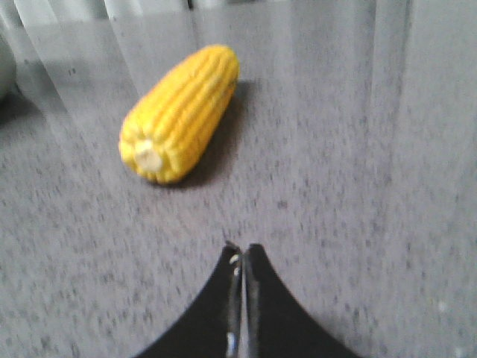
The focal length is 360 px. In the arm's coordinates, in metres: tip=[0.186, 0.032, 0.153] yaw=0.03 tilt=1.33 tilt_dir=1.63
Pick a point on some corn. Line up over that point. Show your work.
Corn: pixel (168, 130)
Going straight down, the gripper lands at: (261, 347)
Offset right in the image ≈ -0.041 m
Offset up in the image ≈ 0.107 m
Image right, in the arm's axes = (cos(yaw), sin(yaw)) = (cos(0.03), sin(0.03)) = (1.000, 0.030)
Image up, in the arm's axes = (-sin(yaw), cos(yaw)) = (-0.030, 1.000)
Move = offset right * image right + offset up * image up = -0.041 * (1.000, 0.030) + 0.107 * (-0.030, 1.000) = (-0.044, 0.106) m
New position = tip + move = (0.186, 0.032) + (-0.044, 0.106) = (0.142, 0.138) m
Distance to move = sqrt((-0.044)^2 + 0.106^2) = 0.115 m
Lined up before moving (within 0.02 m)? 0.115 >= 0.02, so no
